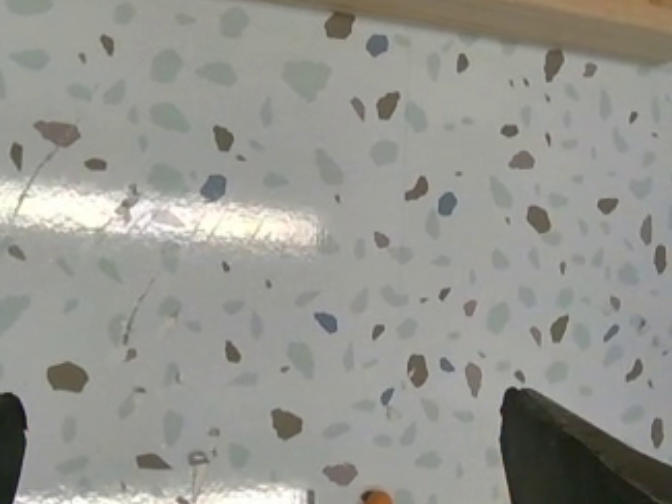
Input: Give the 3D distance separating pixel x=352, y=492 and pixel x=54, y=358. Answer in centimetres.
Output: Straight line: 17.6 cm.
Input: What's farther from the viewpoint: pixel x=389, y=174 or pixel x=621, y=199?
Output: My answer is pixel x=621, y=199.
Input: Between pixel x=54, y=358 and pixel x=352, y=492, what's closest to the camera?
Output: I'd say pixel x=54, y=358.
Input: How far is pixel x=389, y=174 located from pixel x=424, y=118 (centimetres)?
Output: Best guess: 4.2 cm.
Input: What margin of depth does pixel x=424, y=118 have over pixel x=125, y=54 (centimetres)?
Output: 8.4 cm more distance.
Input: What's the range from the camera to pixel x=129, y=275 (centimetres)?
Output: It's roughly 38.6 cm from the lens.
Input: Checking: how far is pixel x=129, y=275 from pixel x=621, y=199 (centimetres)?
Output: About 33.8 cm, straight-line.
